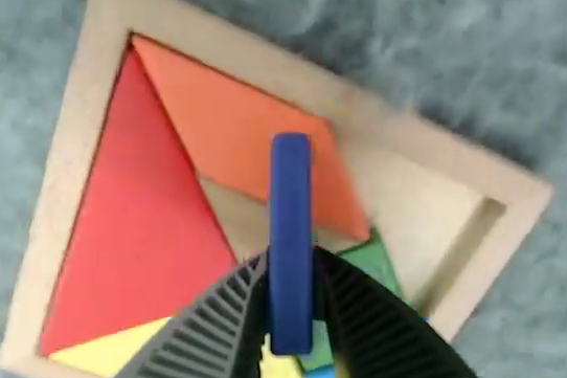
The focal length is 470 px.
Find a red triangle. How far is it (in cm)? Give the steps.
Pixel: (150, 247)
Endpoints: (82, 200), (226, 243)
Size in pixels = √((226 − 82)² + (243 − 200)²) = 150 px
Physical size ≈ 3.5 cm
Depth = focal length × physical size / size in pixels = 470 × 3.5 / 150 = 11.0 cm
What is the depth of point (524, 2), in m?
0.101
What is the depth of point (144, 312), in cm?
12.9
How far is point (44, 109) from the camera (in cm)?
11.5
